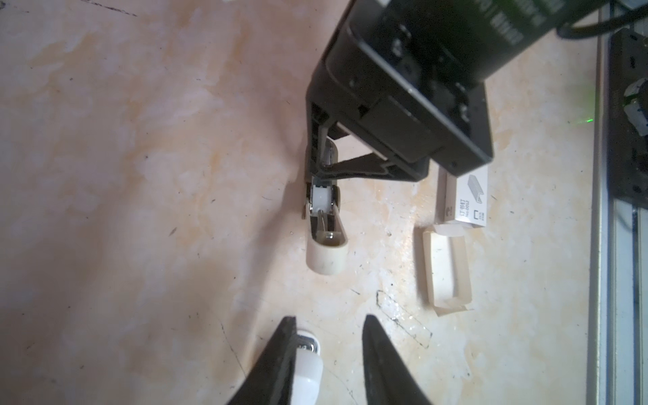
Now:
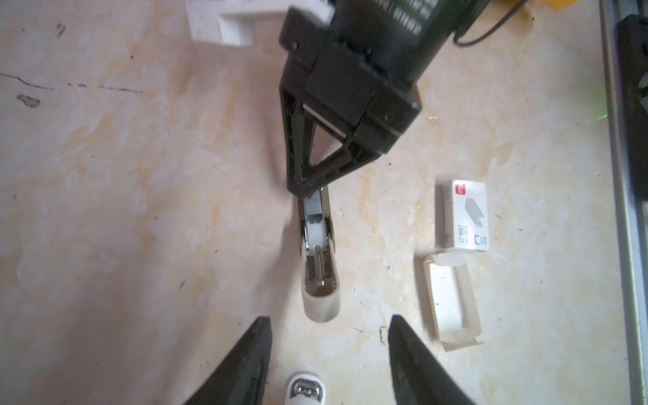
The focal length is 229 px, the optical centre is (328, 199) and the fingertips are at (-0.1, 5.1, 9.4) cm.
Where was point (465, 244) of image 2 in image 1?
[465, 217]
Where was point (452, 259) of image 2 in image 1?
[452, 230]
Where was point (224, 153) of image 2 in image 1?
[227, 98]
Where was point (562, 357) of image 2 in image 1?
[536, 329]
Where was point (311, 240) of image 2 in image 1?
[316, 203]
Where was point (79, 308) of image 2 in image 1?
[47, 247]
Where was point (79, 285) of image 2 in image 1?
[49, 220]
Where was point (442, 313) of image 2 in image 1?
[437, 282]
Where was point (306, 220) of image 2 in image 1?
[313, 183]
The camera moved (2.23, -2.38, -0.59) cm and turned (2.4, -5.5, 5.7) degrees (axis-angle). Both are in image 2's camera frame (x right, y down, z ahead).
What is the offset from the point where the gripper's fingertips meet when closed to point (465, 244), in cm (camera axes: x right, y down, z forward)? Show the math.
Match in image 1: (465, 217)
Lens distortion: small
Without the rotation = (465, 217) rotated by (-2.4, 5.5, -5.7) degrees = (499, 212)
Shift in x = 499 − 465 = 34 px
Pixels from centre = 499 − 328 = 171 px
Depth = (focal length × move right − pixels from centre × move ahead) / shift = (229 × 2.23 − 171 × (-0.59)) / 34 = (510.67 − (-100.89)) / 34 = 611.56 / 34 = 18.0 cm
Right of the camera ≈ 10.7 cm
Down from the camera ≈ 3.3 cm
Offset = (right, down, depth) − fingertips = (10.7, 3.3, 18.0) − (-0.1, 5.1, 9.4) = (10.8, -1.8, 8.6) cm
Is that point where the fingertips would close? no
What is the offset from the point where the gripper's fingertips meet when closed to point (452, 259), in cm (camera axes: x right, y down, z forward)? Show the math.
Match in image 1: (452, 230)
Lens distortion: small
Without the rotation = (452, 230) rotated by (-2.4, 5.5, -5.7) degrees = (486, 228)
Shift in x = 486 − 452 = 34 px
Pixels from centre = 486 − 328 = 158 px
Depth = (focal length × move right − pixels from centre × move ahead) / shift = (229 × 2.23 − 158 × (-0.59)) / 34 = (510.67 − (-93.22)) / 34 = 603.89 / 34 = 17.8 cm
Right of the camera ≈ 9.6 cm
Down from the camera ≈ 4.3 cm
Offset = (right, down, depth) − fingertips = (9.6, 4.3, 17.8) − (-0.1, 5.1, 9.4) = (9.7, -0.8, 8.4) cm
Is that point where the fingertips would close? no
